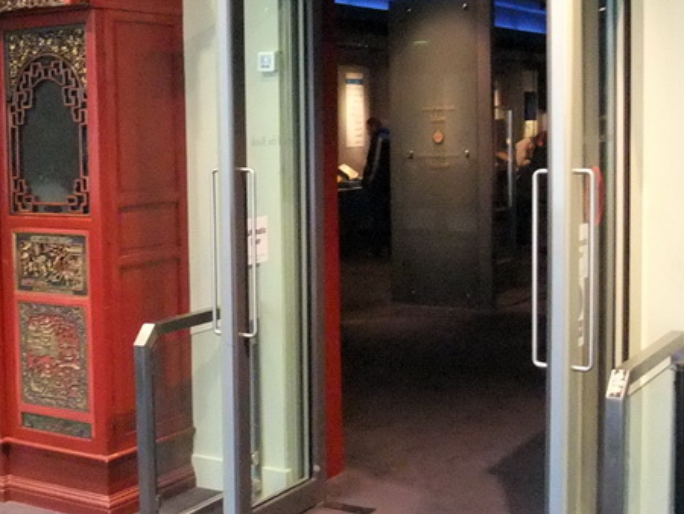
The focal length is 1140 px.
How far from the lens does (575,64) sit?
3326mm

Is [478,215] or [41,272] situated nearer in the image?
[41,272]

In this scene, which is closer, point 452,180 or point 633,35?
point 633,35

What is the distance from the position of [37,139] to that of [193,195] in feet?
2.28

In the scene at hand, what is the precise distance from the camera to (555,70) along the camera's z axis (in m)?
3.31

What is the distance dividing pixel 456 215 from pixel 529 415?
3298mm

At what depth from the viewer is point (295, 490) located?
4.47 metres

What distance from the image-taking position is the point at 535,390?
6579 millimetres

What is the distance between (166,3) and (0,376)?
5.58 feet

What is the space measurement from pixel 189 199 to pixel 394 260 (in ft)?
16.1

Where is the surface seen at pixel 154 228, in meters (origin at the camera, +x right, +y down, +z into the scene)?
(-0.77, -0.11, 4.58)

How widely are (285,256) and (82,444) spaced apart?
1.10 m

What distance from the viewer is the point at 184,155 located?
186 inches

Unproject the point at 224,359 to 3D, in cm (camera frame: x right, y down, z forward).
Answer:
(-42, 36, 404)

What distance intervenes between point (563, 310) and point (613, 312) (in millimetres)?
552

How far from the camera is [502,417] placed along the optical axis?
19.7 feet

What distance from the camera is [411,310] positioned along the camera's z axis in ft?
30.2

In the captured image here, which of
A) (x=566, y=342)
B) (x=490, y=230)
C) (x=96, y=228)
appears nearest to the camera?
(x=566, y=342)

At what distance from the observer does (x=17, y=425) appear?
4668 mm

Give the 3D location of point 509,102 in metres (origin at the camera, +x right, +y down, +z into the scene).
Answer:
(1.71, -1.60, 11.99)

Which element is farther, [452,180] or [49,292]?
[452,180]

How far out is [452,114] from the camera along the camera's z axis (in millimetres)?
9075

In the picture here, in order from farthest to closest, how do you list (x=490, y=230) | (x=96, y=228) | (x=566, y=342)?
(x=490, y=230)
(x=96, y=228)
(x=566, y=342)
